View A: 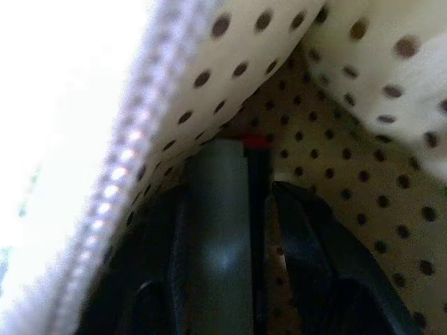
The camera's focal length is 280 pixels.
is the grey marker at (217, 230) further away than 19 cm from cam nope
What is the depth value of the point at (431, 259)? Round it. ~8 cm
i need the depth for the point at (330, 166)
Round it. ~10 cm
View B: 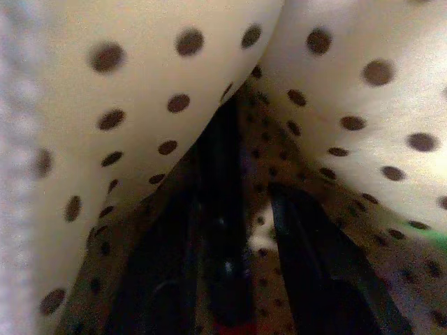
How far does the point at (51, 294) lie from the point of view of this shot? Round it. ~5 cm
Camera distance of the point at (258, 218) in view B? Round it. ~11 cm
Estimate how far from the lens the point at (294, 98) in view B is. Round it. ~7 cm
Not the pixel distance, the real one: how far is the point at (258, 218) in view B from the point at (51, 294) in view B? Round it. ~7 cm
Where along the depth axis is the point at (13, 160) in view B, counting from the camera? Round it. ~5 cm
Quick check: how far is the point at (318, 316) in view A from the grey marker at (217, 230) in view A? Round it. ~4 cm
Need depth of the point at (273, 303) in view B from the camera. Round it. ~10 cm
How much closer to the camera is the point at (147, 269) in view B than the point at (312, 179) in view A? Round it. 5 cm
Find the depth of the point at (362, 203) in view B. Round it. ~8 cm
